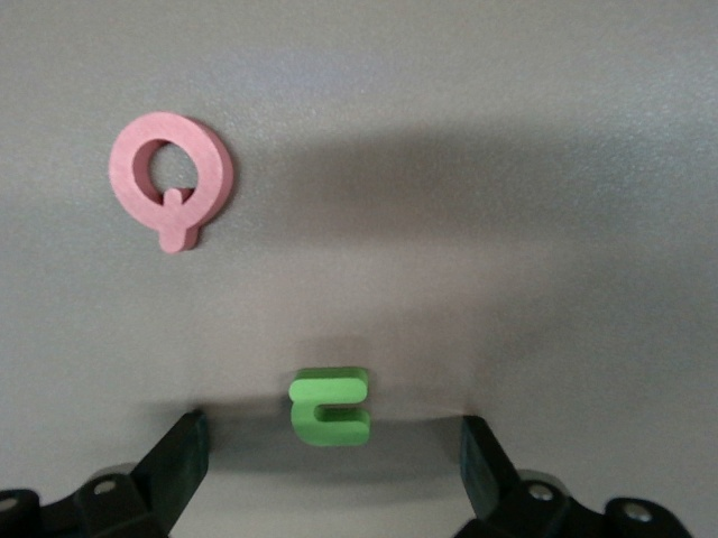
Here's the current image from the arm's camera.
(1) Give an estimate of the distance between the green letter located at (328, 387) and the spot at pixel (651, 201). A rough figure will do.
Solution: Taking depth into account, the green letter located at (328, 387) and the spot at pixel (651, 201) are 4 inches apart.
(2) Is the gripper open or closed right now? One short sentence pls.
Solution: The gripper is open.
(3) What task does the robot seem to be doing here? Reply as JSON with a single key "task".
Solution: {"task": "picking up or placing a foam letter"}
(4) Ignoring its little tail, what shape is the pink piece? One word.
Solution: Ring
